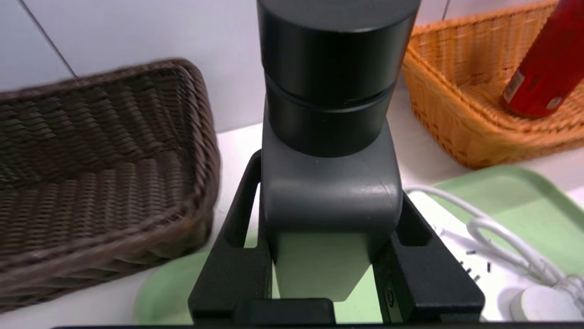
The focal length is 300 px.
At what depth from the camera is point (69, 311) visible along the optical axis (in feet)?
0.798

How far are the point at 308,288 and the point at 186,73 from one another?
23.1cm

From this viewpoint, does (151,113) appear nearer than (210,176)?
No

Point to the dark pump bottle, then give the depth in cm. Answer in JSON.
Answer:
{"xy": [330, 114], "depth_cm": 6.5}

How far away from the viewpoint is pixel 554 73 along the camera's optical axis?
0.292 meters

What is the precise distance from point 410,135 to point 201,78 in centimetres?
24.1

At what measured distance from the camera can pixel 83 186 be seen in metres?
0.319

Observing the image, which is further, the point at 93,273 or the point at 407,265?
the point at 93,273

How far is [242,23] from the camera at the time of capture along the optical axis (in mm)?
295

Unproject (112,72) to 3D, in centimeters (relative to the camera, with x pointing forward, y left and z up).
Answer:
(28.4, 17.4, 9.1)

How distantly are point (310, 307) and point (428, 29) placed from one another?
36.4cm

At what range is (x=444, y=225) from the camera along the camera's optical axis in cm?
22.7

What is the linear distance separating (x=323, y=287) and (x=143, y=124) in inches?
10.91

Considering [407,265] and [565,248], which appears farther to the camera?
[565,248]

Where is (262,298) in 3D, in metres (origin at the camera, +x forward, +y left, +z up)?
(0.069, 0.007, -0.031)

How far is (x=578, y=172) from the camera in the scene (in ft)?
0.962

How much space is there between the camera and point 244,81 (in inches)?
13.35

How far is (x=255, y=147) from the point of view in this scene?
0.357m
